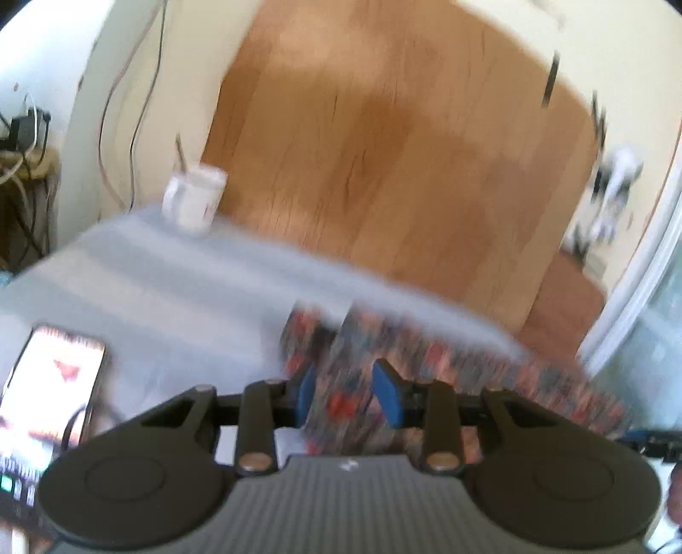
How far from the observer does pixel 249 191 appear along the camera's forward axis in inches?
20.25

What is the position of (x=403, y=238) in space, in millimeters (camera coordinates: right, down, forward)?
(105, -104, 578)

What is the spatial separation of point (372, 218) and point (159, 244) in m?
0.357

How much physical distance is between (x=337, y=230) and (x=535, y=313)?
505 mm

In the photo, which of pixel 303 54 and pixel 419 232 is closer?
pixel 303 54

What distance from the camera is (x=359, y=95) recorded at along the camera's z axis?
43.9cm

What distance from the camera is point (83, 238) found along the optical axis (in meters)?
0.278

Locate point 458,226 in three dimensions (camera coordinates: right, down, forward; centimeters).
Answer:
(21.2, -12.9, 57.0)

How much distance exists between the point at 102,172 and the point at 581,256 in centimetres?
106.3

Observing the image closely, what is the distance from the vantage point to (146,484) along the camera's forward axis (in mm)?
44

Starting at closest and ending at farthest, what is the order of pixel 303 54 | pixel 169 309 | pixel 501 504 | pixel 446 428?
pixel 501 504 → pixel 446 428 → pixel 169 309 → pixel 303 54

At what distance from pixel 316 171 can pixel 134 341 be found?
0.401 m

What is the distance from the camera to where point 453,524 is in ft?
0.134

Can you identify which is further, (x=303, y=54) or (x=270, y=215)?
(x=270, y=215)

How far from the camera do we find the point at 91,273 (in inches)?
9.54

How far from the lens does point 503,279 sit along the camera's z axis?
2.062 ft

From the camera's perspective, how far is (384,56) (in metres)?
0.407
